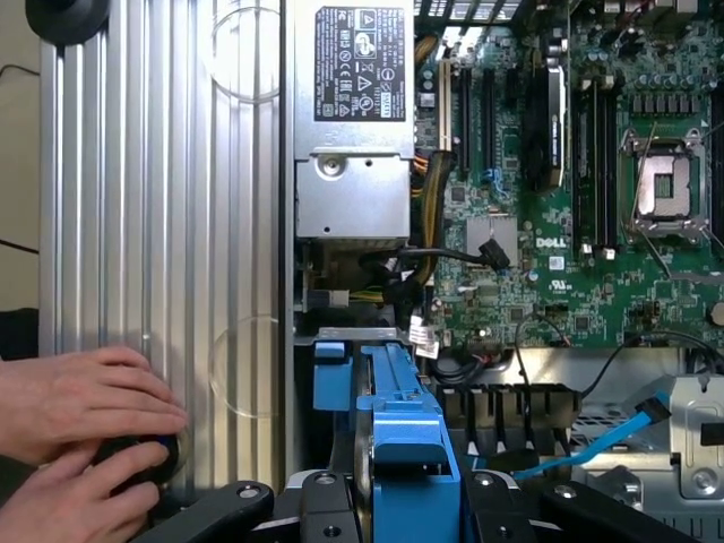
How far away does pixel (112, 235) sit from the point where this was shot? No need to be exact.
0.42 m, roughly.
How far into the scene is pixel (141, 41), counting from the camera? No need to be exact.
Close to 0.42 m.
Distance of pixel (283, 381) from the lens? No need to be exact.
Around 0.24 m.
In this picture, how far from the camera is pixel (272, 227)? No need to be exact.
Roughly 0.42 m from the viewpoint.
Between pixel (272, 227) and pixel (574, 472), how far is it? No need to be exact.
They're about 0.32 m apart.
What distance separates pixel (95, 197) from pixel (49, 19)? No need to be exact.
roughly 0.17 m
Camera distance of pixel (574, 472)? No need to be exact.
I'd estimate 0.31 m.
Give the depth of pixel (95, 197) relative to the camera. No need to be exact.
That's 0.42 m.
